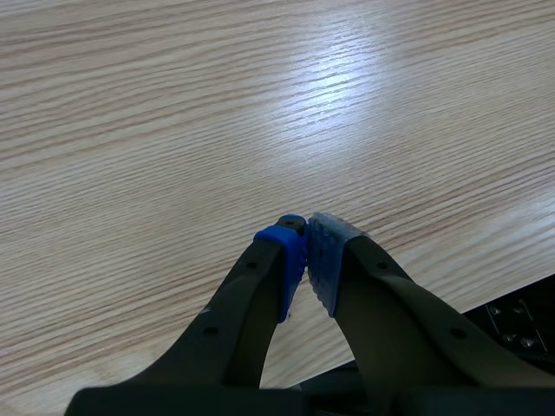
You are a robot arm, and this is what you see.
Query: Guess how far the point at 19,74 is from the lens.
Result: 15.3 centimeters from the camera.
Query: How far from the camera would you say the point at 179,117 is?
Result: I'd estimate 15.6 centimeters.
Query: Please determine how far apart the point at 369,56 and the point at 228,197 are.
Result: They're about 10.1 centimeters apart.
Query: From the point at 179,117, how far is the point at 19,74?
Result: It's about 7.5 centimeters.
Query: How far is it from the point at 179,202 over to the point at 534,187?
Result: It's about 16.9 centimeters.
